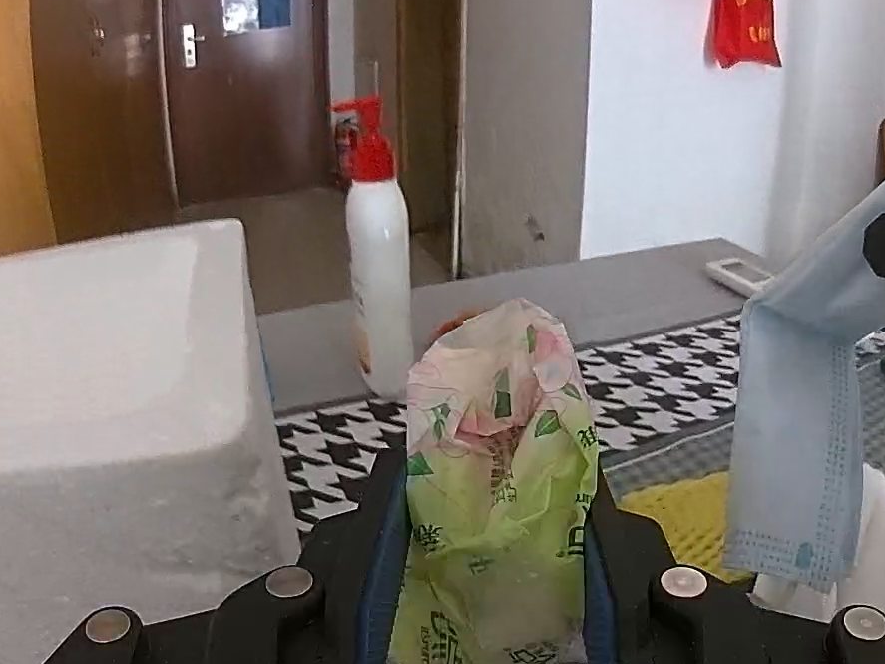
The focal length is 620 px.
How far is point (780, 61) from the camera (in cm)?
158.2
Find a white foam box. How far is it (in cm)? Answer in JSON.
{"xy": [21, 441], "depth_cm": 11.1}
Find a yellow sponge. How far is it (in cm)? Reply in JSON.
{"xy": [679, 511], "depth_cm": 29.9}
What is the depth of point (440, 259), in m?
2.650
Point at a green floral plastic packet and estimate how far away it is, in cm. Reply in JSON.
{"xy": [495, 491], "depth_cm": 10.6}
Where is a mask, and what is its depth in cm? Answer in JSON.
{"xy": [799, 411], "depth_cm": 17.4}
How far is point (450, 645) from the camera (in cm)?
10.2
